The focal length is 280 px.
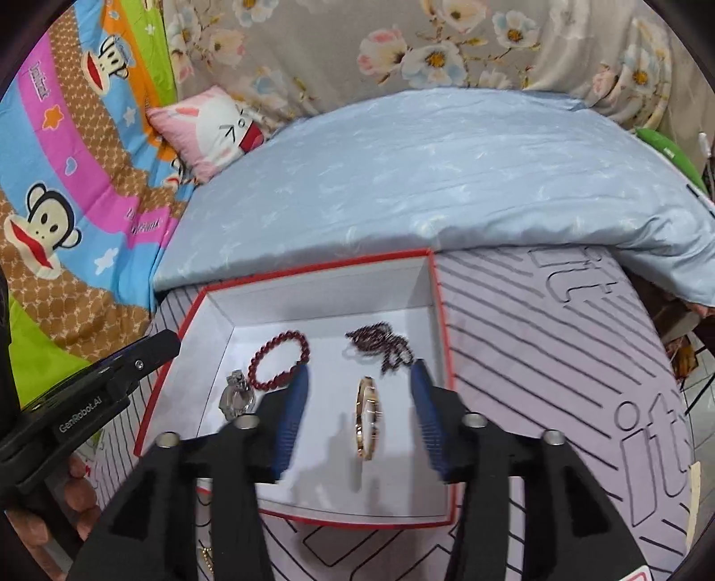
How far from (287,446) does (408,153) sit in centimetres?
47.5

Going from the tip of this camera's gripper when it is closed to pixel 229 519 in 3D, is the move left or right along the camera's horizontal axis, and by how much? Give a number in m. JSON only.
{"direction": "left", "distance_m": 0.029}

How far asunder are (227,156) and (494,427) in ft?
3.109

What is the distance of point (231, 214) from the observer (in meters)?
0.439

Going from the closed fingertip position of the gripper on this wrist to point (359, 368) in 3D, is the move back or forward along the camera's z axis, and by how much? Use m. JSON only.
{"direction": "forward", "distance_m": 0.093}

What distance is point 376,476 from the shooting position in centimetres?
16.0

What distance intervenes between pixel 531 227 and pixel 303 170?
1.361 ft

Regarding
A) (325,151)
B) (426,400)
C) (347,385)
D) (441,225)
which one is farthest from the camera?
(325,151)

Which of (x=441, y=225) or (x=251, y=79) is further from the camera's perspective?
(x=251, y=79)

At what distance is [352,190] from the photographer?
37.1cm

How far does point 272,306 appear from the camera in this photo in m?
0.264

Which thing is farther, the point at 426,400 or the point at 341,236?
the point at 341,236

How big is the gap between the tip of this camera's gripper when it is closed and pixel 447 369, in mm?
47

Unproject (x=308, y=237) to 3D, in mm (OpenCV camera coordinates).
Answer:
(-60, -74, 316)

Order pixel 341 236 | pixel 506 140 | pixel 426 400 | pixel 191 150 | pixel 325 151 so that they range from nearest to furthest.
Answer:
pixel 426 400, pixel 341 236, pixel 506 140, pixel 325 151, pixel 191 150

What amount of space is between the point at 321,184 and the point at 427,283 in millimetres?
280

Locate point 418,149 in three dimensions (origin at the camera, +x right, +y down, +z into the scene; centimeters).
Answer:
(10.5, -26.7, 43.1)

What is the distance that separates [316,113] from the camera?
85.2 cm

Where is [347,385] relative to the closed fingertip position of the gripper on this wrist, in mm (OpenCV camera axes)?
(-10, 31, 85)

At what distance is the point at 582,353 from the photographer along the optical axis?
0.168 meters

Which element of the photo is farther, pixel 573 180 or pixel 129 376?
pixel 573 180

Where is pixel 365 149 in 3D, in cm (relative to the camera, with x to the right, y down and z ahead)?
(1.3, -30.1, 49.2)

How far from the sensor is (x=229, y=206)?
0.473m

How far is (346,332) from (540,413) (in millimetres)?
168

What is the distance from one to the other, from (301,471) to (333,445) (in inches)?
1.29

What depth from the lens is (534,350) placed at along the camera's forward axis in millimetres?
186

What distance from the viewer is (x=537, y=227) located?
242mm
